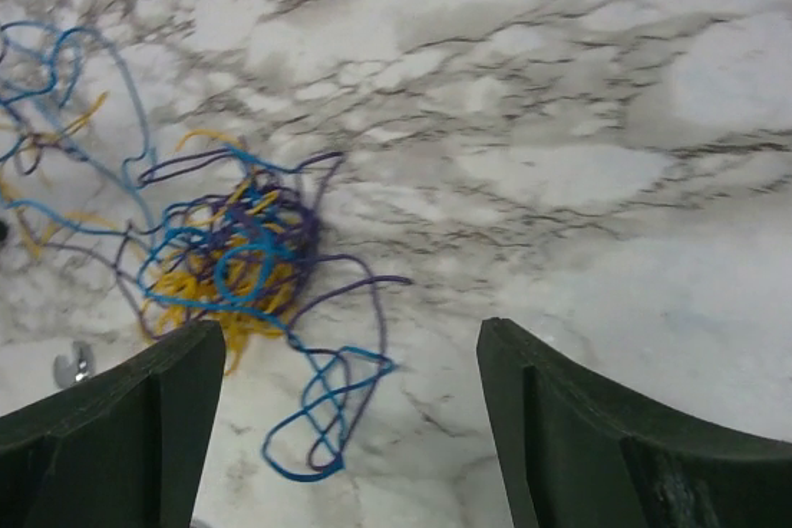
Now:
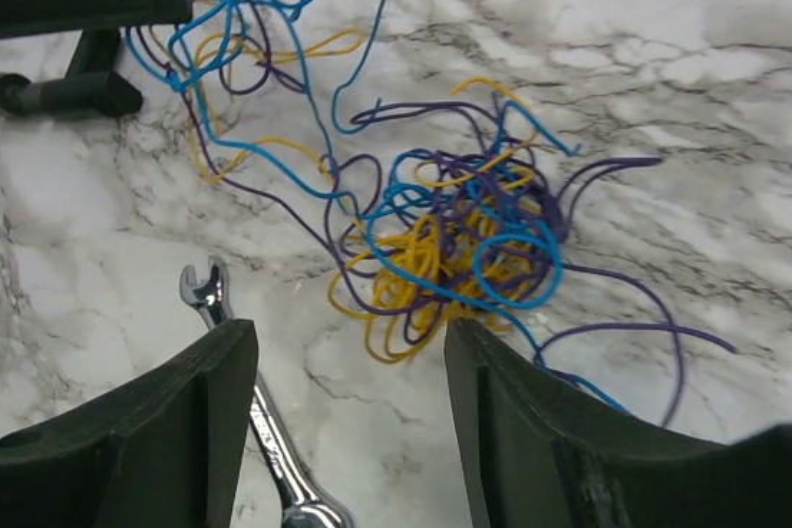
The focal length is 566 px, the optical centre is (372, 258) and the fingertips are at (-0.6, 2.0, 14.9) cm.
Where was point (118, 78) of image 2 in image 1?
out of view
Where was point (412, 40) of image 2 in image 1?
[197, 115]
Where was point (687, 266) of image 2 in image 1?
[417, 232]
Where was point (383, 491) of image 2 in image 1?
[231, 498]
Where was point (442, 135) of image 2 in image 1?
[226, 185]
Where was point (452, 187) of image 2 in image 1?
[217, 220]
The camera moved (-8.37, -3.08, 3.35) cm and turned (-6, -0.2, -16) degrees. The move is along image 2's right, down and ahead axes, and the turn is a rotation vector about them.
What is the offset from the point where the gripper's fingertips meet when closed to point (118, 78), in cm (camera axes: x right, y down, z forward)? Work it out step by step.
Match in image 1: out of view, so can't triangulate
Estimated depth ≈ 30.8 cm
Right of the camera ≈ -14.0 cm
Down from the camera ≈ -9.9 cm
From the fingertips = (right, down, depth) − fingertips = (-14.0, -9.9, 30.8) − (-0.6, 2.0, 14.9) = (-13.4, -11.9, 15.9) cm
If I closed now, would that point be between the fingertips? no
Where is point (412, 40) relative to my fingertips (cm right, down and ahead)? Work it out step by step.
Match in image 1: (197, 115)
Lens distortion: small
Corrected for the turn = (197, 115) rotated by (6, 0.2, 16) degrees = (249, 6)
Disparity in x = 249 − 412 = -163 px
Pixels from centre = 249 − 372 = -123 px
Depth = (focal length × move right − pixels from centre × move ahead) ÷ disparity = (566 × (-8.37) − (-123) × 3.35) ÷ (-163) = (-4737.42 − (-412.05)) ÷ (-163) = -4325.37 ÷ (-163) = 26.5 cm
Right of the camera = (x − centre x) × depth ÷ focal length = (412 − 372) × 26.5 ÷ 566 = 1.9 cm
Down from the camera = (y − centre y) × depth ÷ focal length = (40 − 258) × 26.5 ÷ 566 = -10.2 cm
From the fingertips = (right, down, depth) − fingertips = (1.9, -10.2, 26.5) − (-0.6, 2.0, 14.9) = (2.5, -12.2, 11.6) cm
If I closed now, would that point be between the fingertips? no
